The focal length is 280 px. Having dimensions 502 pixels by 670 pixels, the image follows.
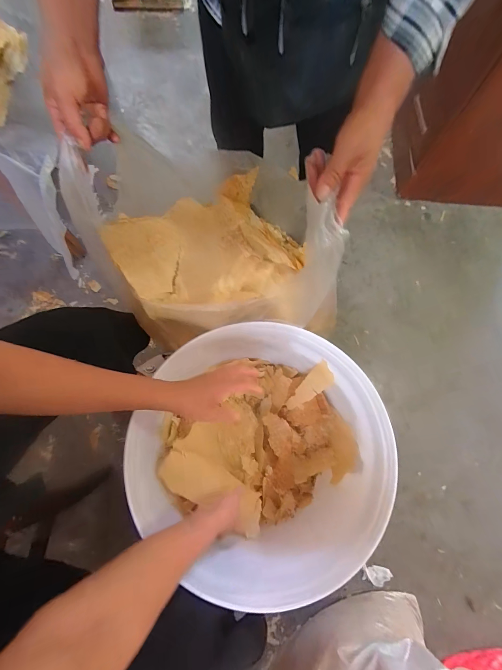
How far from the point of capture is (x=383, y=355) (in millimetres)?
940

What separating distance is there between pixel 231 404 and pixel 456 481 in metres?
0.811

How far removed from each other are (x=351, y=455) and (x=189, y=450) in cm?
38.0

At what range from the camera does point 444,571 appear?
2.548 feet

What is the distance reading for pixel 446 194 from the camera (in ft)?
3.560

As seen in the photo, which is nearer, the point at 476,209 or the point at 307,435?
the point at 307,435

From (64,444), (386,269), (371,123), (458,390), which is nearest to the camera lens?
(371,123)

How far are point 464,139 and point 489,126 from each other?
0.059 m

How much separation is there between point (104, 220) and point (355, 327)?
0.774 m

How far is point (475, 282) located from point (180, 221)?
107.1 cm

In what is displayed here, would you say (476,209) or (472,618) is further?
(476,209)

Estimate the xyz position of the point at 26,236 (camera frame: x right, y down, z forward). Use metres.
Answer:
(-0.781, -0.335, 0.993)

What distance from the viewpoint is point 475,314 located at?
3.388 feet

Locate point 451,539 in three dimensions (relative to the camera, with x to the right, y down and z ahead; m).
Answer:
(0.578, 0.595, 0.801)

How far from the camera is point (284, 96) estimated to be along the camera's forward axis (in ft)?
1.718

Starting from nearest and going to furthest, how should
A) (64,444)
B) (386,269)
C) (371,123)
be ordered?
(371,123) → (64,444) → (386,269)

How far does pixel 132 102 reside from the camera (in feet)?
3.869

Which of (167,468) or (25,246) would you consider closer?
(167,468)

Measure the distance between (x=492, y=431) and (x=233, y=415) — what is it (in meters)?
0.903

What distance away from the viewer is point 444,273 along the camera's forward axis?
1.066 metres

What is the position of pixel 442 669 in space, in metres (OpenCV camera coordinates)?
(0.365, 0.641, 0.515)

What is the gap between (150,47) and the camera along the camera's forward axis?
149.2 cm

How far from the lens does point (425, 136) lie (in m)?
0.969
